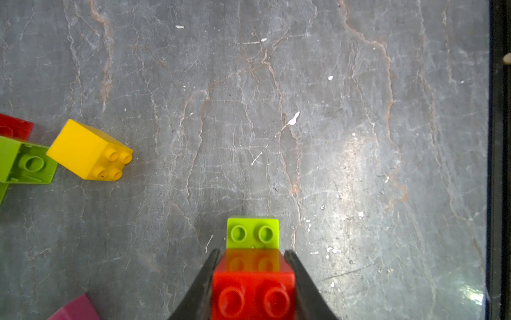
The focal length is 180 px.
Q: Should the TCP slide left or right to align with the yellow brick at (x=84, y=149)?
A: Left.
Q: What vertical correction in the tool frame aligns the tool tip with the yellow brick at (x=84, y=149)? Report lengths in m.
A: Up: 0.031 meters.
Q: In the wrist cam view, is the lime square brick at (x=252, y=232) up or down from where the gripper points, and by how much? Report lengths in m.
A: Up: 0.006 meters.
Q: if the hand moves 0.1 meters straight ahead, does it still fall short of the yellow brick at (x=84, y=149)
(Y/N)
A: N.
